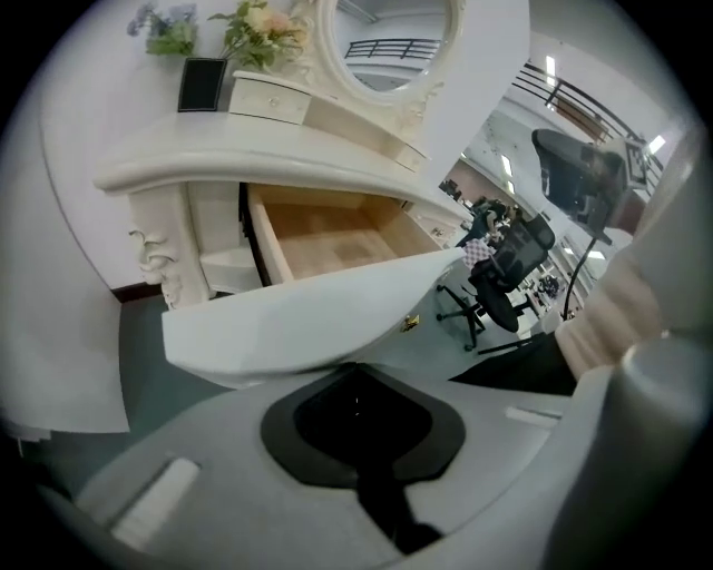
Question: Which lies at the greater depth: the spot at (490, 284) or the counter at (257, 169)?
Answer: The spot at (490, 284) is the farther one.

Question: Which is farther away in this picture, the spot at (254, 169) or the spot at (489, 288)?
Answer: The spot at (489, 288), by depth.

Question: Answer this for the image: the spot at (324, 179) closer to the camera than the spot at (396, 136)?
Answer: yes

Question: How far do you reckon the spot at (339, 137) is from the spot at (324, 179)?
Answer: Looks like 14.4 inches.

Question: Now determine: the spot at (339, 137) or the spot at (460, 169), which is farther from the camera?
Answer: The spot at (460, 169) lies farther out.

